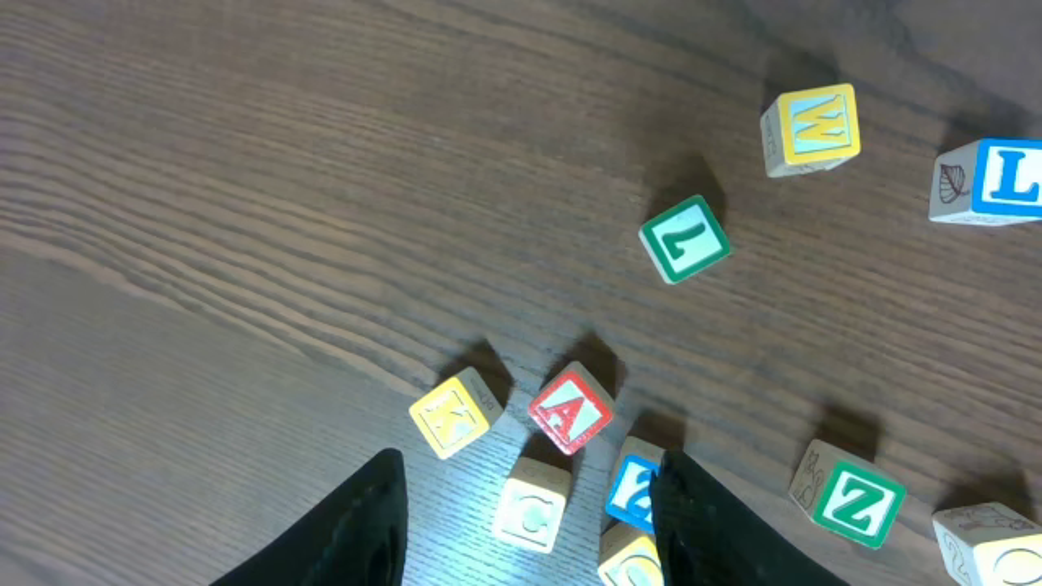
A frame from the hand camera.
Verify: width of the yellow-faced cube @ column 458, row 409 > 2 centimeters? Yep.
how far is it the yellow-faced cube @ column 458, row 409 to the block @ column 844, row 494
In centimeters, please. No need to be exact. 17
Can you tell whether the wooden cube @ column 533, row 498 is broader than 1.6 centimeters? Yep.
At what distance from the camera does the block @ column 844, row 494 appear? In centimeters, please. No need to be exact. 22
